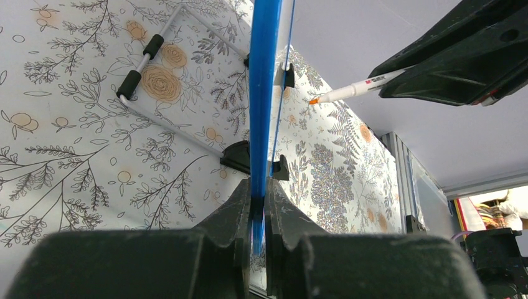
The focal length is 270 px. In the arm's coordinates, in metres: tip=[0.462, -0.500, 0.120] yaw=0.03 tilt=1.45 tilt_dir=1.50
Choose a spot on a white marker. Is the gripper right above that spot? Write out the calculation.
White marker: at (358, 88)
Spot straight below the gripper: (181, 223)
Error right in the picture ~ 0.055 m
Error up in the picture ~ 0.079 m
Picture right, in the arm's axes = (cos(yaw), sin(yaw)) = (cos(0.03), sin(0.03)) = (1.000, 0.030)
Picture up, in the arm's axes = (-sin(yaw), cos(yaw)) = (-0.030, 1.000)
Move = error right * picture right + error up * picture up = 0.055 * (1.000, 0.030) + 0.079 * (-0.030, 1.000) = (0.053, 0.081) m
Target = tip + move = (0.462, -0.500) + (0.053, 0.081) = (0.515, -0.419) m
Length of the move = sqrt(0.053**2 + 0.081**2) = 0.097 m
Lined up (within 0.02 m)? 0.097 >= 0.02, so no
